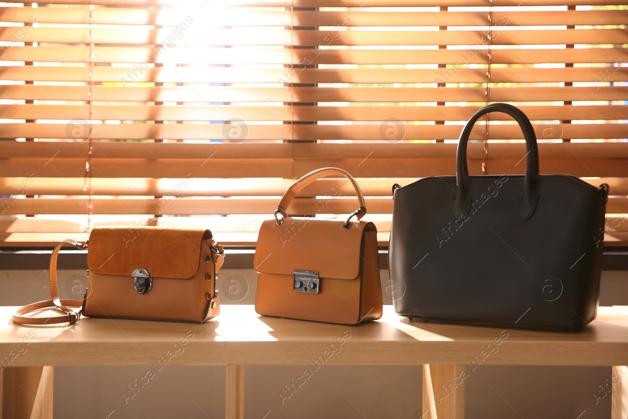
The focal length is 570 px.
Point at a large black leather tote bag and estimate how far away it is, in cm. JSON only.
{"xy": [498, 243], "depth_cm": 82.8}
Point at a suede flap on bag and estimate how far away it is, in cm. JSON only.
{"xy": [146, 251], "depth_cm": 90.6}
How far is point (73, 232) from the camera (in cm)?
118.4
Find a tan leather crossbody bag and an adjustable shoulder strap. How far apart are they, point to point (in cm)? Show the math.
Tan leather crossbody bag: pixel (139, 277), depth ≈ 90.3 cm
Adjustable shoulder strap: pixel (55, 301), depth ≈ 95.1 cm
Difference in the image plane ≈ 16.3 cm
Depth difference = 95.1 - 90.3 = 4.8 cm
Total distance = √(difference in the image plane² + depth difference²) = √(16.3² + 4.8²) = 17.0 cm
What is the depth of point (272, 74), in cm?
118.5
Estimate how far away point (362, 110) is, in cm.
120.1
